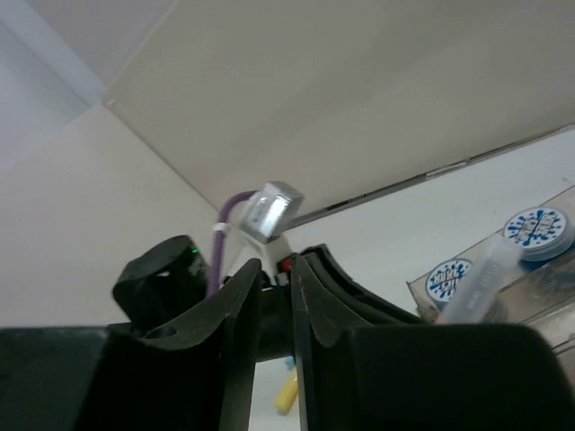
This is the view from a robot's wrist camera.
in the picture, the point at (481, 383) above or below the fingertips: below
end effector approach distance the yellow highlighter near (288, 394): 0.055 m
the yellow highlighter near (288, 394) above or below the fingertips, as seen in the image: below
